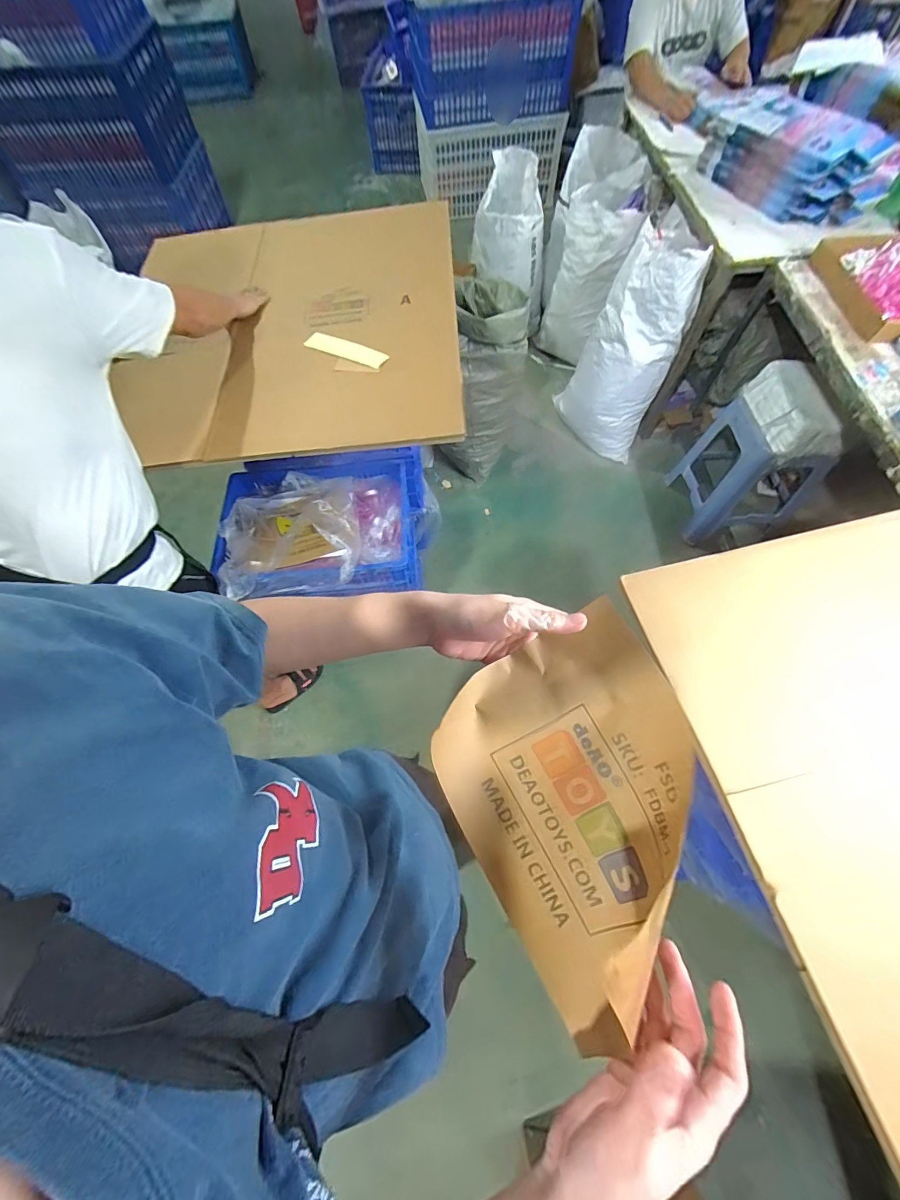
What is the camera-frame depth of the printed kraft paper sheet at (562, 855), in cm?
34.1
